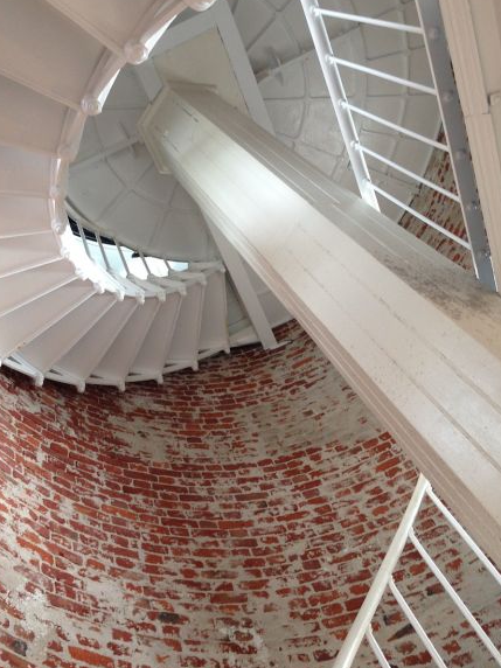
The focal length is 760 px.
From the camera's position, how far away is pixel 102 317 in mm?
5432

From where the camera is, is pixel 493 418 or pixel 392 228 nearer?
pixel 493 418

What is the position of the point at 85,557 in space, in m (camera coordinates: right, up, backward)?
(-0.95, -1.29, -4.38)

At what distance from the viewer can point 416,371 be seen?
2.13 metres

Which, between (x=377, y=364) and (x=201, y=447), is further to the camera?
(x=201, y=447)

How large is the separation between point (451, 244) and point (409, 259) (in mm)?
3328

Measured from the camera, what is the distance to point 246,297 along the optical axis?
631cm

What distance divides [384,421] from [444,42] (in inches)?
49.0

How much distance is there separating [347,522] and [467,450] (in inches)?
123

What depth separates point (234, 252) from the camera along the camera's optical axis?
6.07 metres

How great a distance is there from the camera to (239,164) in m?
3.70

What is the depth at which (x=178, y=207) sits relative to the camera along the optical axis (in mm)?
6361

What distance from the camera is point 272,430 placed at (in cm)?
579

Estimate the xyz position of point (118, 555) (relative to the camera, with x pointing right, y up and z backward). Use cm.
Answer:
(-79, -132, -454)

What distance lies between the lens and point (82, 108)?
3.59 meters

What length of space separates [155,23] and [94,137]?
9.39 ft

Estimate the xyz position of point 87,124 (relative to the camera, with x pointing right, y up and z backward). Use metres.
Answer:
(-1.24, 1.58, -5.82)

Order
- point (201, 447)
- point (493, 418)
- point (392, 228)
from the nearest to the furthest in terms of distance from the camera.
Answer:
point (493, 418)
point (392, 228)
point (201, 447)

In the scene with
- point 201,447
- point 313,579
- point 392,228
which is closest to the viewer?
point 392,228

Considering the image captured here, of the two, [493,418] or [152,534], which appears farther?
[152,534]

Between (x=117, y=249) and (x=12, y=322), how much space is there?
1.85m

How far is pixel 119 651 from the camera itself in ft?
13.0

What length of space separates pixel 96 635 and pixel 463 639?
1914mm
